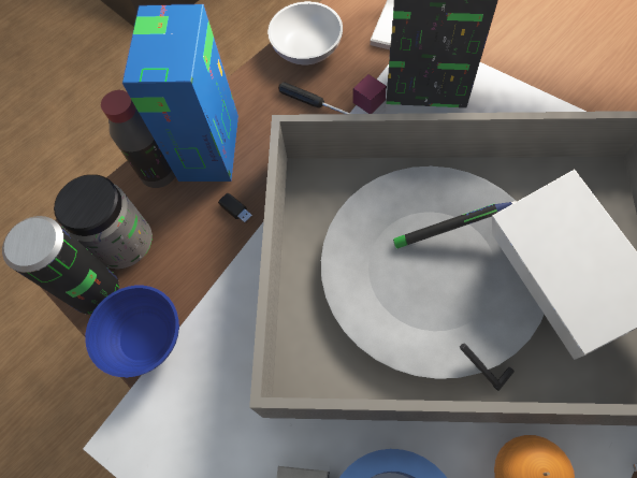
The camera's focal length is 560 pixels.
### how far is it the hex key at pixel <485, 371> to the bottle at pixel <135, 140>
Roughly 411 mm.

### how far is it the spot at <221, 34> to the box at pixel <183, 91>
Roughly 1205 mm.

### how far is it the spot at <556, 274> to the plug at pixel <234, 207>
Roughly 338 mm.

